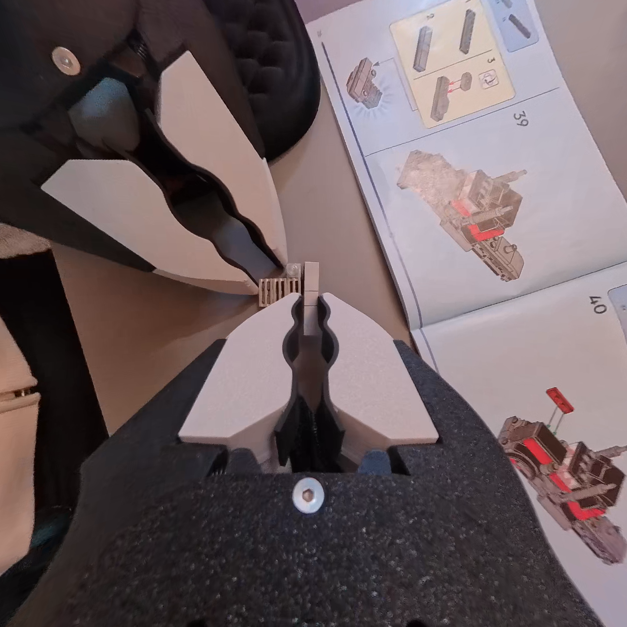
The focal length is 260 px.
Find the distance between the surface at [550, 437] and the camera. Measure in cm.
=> Close to 14.3 cm.
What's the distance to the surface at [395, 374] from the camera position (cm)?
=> The surface at [395, 374] sits about 8.2 cm away.
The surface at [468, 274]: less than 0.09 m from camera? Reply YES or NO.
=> NO
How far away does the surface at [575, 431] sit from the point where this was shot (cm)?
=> 14.2 cm, roughly.
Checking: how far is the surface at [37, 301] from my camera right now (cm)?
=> It's roughly 22.3 cm from the lens.
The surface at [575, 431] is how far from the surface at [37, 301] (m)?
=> Roughly 0.392 m in a straight line.
